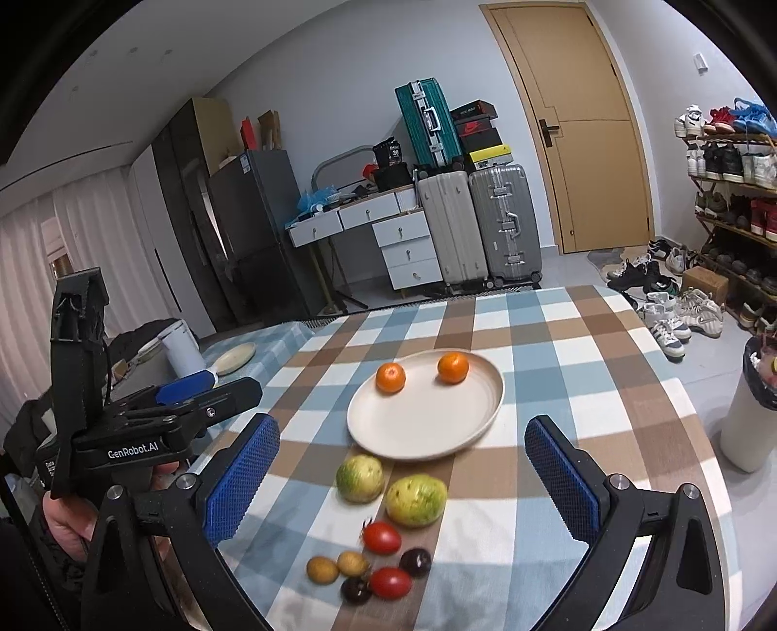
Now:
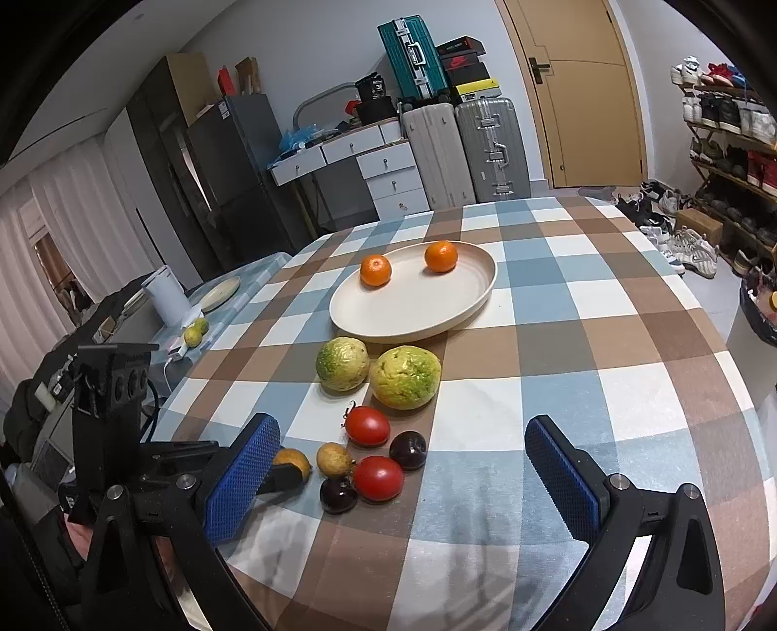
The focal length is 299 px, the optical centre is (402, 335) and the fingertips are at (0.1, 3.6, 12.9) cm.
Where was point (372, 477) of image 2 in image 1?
[385, 582]
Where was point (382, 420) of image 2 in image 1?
[394, 534]
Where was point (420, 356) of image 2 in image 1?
[430, 486]
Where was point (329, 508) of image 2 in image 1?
[347, 601]
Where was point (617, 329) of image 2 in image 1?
[611, 447]
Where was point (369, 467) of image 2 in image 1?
[383, 574]
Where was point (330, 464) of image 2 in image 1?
[349, 569]
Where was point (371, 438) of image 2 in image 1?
[385, 549]
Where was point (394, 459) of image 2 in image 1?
[403, 568]
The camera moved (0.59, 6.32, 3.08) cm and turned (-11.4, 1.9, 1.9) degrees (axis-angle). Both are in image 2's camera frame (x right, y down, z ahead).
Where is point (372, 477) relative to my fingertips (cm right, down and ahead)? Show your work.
Same point in image 1: (385, 582)
Lens distortion: too large to triangulate
Estimated depth ~ 16.7 cm
Right of the camera ~ -1.8 cm
Down from the camera ~ 8.7 cm
Offset = (right, down, depth) - fingertips = (-1.8, 8.7, 16.7) - (0.1, 3.6, 12.9) = (-1.9, 5.1, 3.8) cm
Would the fingertips close on that exact spot? no
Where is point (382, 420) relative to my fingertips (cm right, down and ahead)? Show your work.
Same point in image 1: (394, 534)
Lens distortion: too large to triangulate
Estimated depth ~ 20.9 cm
Right of the camera ~ -1.4 cm
Down from the camera ~ 6.2 cm
Offset = (right, down, depth) - fingertips = (-1.4, 6.2, 20.9) - (0.1, 3.6, 12.9) = (-1.5, 2.6, 8.0) cm
Would the fingertips close on that exact spot? no
